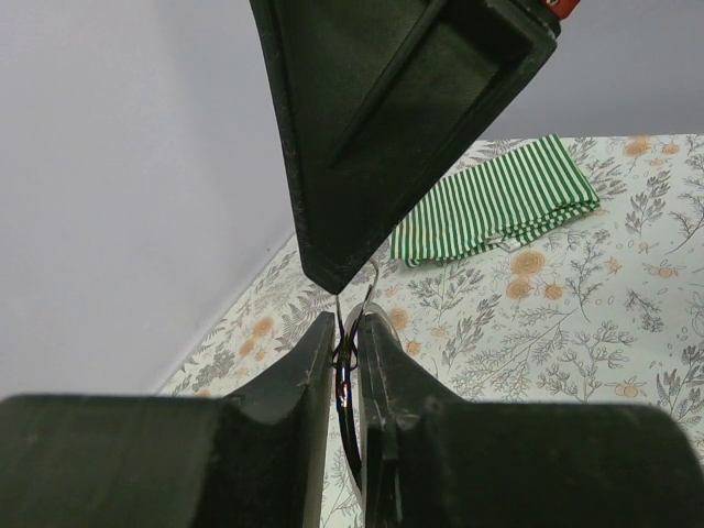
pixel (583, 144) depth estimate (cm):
61.6
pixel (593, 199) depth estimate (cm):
51.0
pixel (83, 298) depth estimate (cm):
64.0
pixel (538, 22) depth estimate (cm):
8.3
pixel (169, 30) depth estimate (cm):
65.2
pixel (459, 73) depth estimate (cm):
9.6
